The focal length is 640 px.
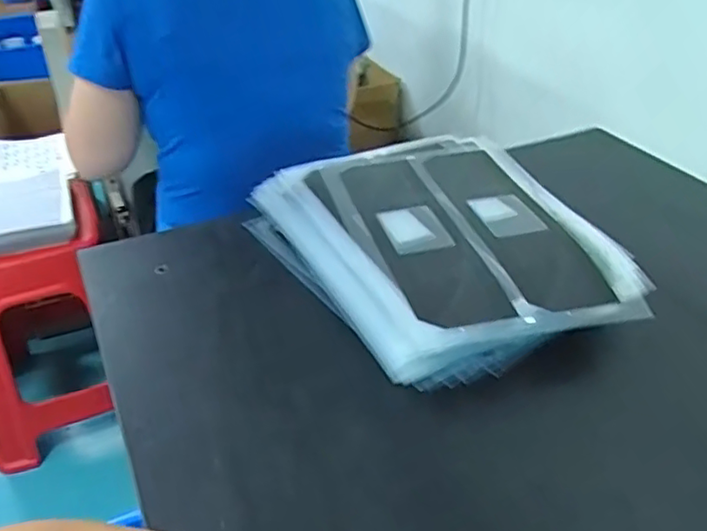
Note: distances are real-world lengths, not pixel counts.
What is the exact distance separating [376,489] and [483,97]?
4.463ft

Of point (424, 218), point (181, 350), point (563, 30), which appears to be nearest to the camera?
point (181, 350)

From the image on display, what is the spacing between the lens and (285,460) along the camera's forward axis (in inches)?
17.21

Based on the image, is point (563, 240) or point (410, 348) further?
point (563, 240)

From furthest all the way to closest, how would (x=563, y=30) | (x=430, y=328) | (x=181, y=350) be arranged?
(x=563, y=30), (x=181, y=350), (x=430, y=328)

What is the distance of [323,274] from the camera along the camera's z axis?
0.581m

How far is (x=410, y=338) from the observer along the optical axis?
1.567ft

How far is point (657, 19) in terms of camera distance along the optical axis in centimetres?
134.0

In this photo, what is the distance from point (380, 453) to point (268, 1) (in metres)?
0.612

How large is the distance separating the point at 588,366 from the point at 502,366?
0.066m

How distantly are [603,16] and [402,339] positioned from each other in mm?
1163

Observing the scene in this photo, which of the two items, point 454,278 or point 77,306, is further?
point 77,306

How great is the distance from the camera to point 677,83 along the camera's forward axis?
4.639ft

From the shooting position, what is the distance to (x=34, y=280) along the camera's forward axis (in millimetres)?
1122

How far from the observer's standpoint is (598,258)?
1.778 feet

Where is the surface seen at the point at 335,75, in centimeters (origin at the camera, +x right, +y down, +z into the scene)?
(-2.7, -27.6, 93.1)

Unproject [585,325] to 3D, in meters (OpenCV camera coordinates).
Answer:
(0.183, 0.047, 0.505)

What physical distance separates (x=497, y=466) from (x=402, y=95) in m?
1.755

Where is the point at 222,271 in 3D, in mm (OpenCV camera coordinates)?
(-120, 5, 586)

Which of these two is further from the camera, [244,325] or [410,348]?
[244,325]

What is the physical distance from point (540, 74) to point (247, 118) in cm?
87.9

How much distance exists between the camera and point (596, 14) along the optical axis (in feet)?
4.490

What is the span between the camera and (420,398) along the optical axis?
49.2cm
